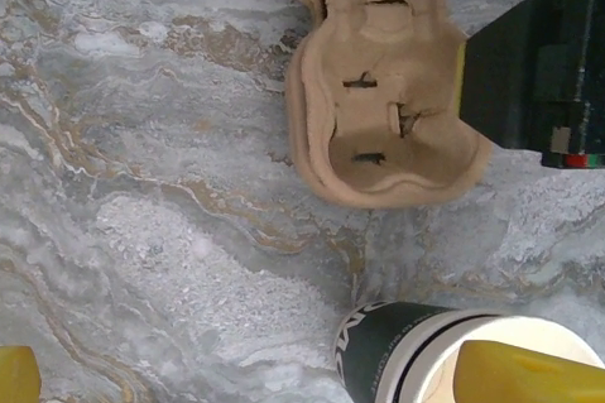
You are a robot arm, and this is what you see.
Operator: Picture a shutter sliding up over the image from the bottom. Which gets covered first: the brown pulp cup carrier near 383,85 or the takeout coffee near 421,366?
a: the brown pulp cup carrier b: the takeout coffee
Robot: b
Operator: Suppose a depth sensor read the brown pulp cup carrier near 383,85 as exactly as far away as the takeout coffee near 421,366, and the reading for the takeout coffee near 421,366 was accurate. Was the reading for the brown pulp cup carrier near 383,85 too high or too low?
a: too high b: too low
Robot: b
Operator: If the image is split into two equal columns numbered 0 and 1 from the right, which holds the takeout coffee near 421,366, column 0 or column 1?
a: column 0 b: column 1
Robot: a
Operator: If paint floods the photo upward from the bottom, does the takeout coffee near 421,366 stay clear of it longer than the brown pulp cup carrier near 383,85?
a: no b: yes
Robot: a
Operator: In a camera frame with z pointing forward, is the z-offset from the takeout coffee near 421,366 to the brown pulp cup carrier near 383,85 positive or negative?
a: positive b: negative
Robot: a
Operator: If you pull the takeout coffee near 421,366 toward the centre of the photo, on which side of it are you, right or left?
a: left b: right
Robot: a
